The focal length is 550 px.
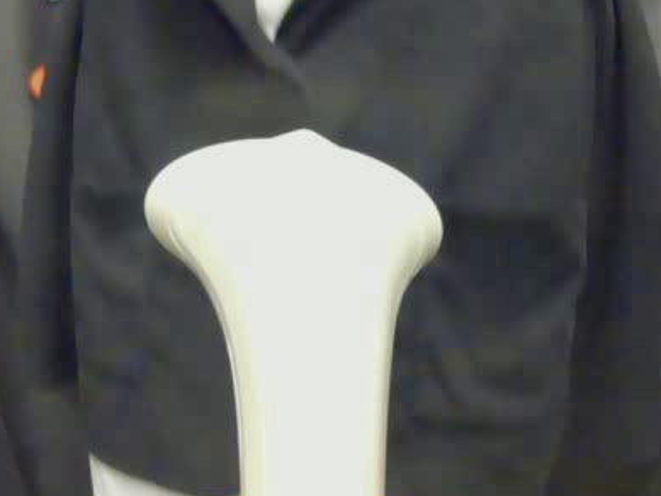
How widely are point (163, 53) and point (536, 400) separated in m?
0.343

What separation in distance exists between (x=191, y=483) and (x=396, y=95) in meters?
0.312

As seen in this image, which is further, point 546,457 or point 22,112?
point 22,112

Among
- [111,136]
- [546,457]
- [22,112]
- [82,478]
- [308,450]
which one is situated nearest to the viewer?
[308,450]

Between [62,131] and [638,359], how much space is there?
17.81 inches

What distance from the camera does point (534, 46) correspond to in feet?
0.975

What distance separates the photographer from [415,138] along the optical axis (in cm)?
29.9

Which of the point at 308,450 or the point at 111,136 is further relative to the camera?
the point at 111,136

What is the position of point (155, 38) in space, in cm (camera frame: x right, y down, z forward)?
(-11.7, -16.5, 33.3)

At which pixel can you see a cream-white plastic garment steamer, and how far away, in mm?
[301, 398], 129 mm

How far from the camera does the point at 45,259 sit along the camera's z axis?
37.4cm

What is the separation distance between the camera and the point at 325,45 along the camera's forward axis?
309mm

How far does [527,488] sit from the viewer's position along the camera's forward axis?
0.295 metres

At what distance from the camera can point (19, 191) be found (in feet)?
2.757

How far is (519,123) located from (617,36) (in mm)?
130

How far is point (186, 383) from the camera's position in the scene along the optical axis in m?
0.337

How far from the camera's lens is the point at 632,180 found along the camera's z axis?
1.080ft

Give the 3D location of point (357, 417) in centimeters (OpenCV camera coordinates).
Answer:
(0.7, 4.8, 12.9)
